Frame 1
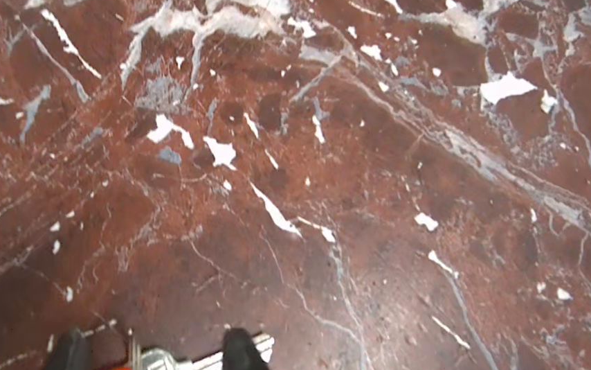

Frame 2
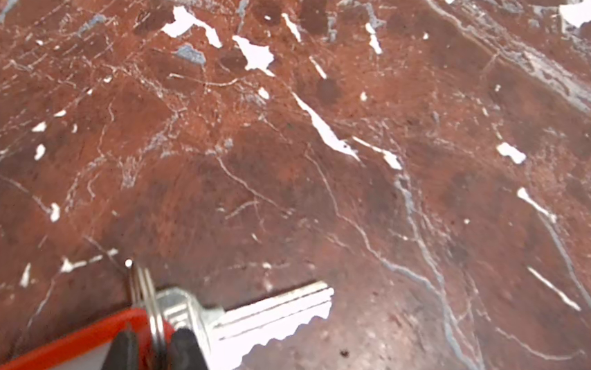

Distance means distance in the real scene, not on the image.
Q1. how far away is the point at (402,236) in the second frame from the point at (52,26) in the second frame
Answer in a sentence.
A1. I'd say 11.0 centimeters.

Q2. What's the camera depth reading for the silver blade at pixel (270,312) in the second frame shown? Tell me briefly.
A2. Somewhere near 12.2 centimeters.

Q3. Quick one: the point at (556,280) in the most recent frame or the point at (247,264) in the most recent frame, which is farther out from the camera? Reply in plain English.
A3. Looks like the point at (556,280) in the most recent frame.

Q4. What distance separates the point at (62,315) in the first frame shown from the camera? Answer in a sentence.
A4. The camera is 14.5 centimeters from the point at (62,315) in the first frame shown.

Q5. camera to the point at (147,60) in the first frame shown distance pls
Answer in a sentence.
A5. The point at (147,60) in the first frame shown sits about 17.2 centimeters away.

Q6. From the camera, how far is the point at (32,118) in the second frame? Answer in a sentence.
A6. I'd say 10.5 centimeters.

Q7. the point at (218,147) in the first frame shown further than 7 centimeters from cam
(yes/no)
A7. Yes

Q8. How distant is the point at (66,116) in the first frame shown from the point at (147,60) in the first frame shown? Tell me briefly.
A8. Around 3.8 centimeters.

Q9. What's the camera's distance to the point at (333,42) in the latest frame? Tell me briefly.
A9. Looks like 15.1 centimeters.

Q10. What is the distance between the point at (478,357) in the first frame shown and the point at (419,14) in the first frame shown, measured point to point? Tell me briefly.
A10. Approximately 13.0 centimeters.

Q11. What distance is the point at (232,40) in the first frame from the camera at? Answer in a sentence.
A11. It's about 18.8 centimeters away.

